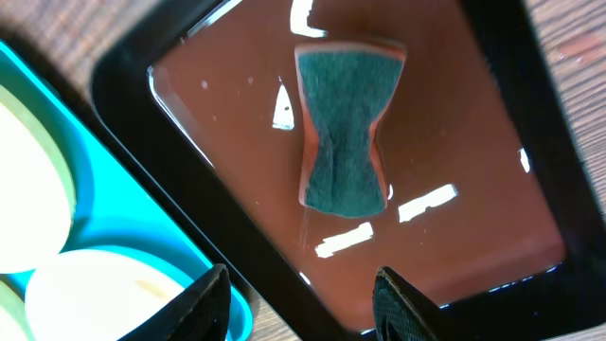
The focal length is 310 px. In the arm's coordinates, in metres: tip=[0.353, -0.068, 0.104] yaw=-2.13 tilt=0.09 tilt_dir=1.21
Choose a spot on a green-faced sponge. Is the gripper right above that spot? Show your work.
Green-faced sponge: at (346, 142)
Going straight down, the gripper lands at: (314, 173)
Offset right in the image ≈ 0.016 m
Offset up in the image ≈ 0.017 m
Image right, in the arm's axes = (cos(yaw), sin(yaw)) = (cos(-2.13), sin(-2.13)) = (-0.531, -0.848)
Image up, in the arm's axes = (-sin(yaw), cos(yaw)) = (0.848, -0.531)
Move = offset right · image right + offset up · image up = 0.016 · (-0.531, -0.848) + 0.017 · (0.848, -0.531) = (0.006, -0.023) m
New position = tip + move = (0.353, -0.068) + (0.006, -0.023) = (0.359, -0.091) m
Distance to move = √(0.006² + (-0.023)²) = 0.024 m
Lined up (within 0.02 m)? 0.024 ≥ 0.02, so no
